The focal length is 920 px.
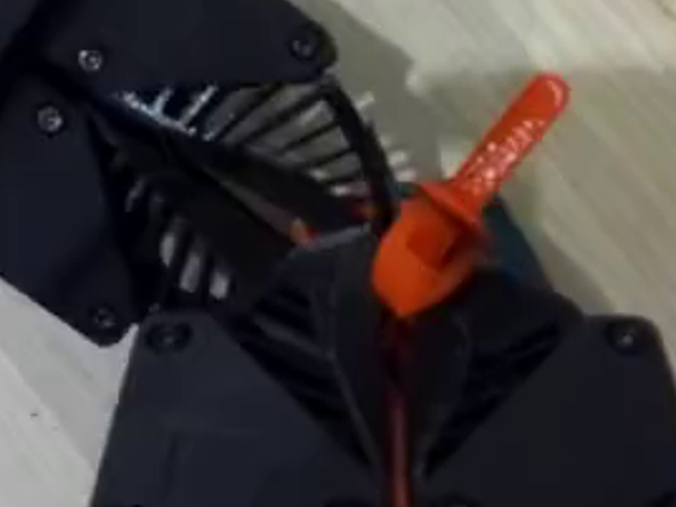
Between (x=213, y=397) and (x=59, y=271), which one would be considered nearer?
(x=213, y=397)

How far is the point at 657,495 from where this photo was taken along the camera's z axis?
0.13m

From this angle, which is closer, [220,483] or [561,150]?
[220,483]

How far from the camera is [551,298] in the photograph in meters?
0.17

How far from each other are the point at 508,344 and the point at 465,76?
0.14 meters

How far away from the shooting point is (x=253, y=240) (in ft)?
0.69

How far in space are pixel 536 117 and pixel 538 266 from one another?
11.2cm

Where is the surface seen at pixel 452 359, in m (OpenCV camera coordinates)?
(0.021, 0.019, 0.166)

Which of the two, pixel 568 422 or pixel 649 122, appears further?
pixel 649 122

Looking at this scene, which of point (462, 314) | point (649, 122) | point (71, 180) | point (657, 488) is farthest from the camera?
point (649, 122)

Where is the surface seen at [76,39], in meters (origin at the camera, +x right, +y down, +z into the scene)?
(-0.055, -0.046, 0.198)

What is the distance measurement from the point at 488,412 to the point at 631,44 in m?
0.16

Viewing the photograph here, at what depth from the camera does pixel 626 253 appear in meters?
0.28

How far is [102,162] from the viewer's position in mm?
205

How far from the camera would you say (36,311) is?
315 millimetres

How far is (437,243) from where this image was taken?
7.02 inches

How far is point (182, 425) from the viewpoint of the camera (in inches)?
5.81

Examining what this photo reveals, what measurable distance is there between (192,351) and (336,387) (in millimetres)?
25

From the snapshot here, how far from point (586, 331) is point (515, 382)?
0.60 inches

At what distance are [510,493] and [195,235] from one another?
0.10 metres

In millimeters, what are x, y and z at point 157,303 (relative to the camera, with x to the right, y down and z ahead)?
(-41, 11, 214)

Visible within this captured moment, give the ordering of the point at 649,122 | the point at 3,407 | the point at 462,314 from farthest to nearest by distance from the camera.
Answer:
1. the point at 3,407
2. the point at 649,122
3. the point at 462,314

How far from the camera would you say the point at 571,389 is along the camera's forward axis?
0.489 feet
